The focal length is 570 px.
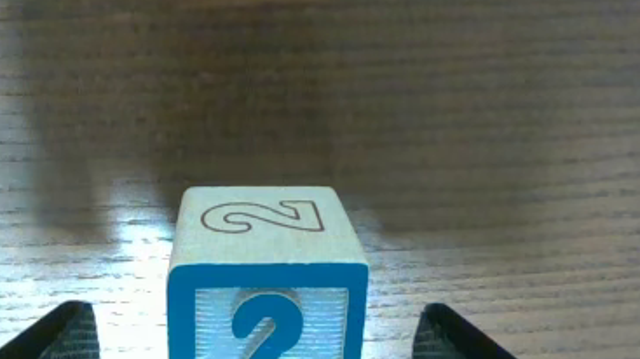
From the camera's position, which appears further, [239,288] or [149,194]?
[149,194]

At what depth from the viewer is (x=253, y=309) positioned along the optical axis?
0.085m

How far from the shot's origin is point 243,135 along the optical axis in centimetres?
10.7

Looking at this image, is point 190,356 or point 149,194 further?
point 149,194

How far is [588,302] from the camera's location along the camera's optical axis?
0.436 feet

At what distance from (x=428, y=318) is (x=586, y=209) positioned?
0.051m

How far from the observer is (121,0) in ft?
0.313

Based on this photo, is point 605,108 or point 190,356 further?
point 605,108

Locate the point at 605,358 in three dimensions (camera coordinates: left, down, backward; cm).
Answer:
(-6.3, 4.0, -13.9)

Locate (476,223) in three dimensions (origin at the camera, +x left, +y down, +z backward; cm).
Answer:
(-3.2, 0.9, -12.2)

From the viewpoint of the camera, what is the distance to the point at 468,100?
11.2 centimetres

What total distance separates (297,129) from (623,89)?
0.064 metres

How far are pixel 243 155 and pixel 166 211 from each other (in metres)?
0.019

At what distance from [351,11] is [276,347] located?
59mm

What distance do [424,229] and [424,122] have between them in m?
0.023

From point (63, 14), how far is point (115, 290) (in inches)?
2.21

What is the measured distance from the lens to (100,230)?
110mm

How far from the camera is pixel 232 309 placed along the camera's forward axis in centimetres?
8.4

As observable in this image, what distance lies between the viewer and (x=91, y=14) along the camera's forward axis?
0.313 ft

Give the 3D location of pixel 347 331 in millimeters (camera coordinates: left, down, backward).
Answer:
(-4, 23, -89)

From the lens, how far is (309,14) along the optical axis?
0.102 meters
